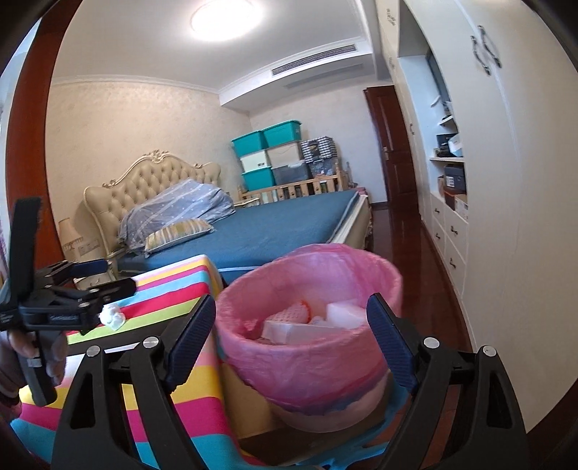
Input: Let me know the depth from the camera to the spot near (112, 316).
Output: 1 ft
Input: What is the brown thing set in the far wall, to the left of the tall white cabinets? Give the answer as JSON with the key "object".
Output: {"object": "door"}
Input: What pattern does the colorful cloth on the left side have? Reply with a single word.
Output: striped
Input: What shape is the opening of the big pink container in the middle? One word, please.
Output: round
